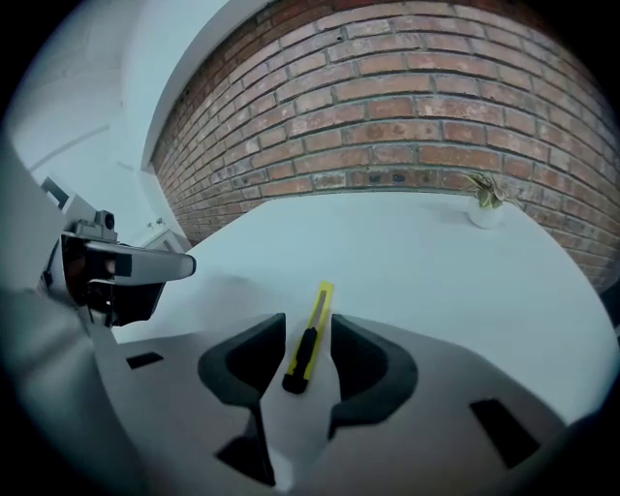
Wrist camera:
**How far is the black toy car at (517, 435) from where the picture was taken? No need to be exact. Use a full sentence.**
I'd need a view that shows the black toy car, and this one doesn't.

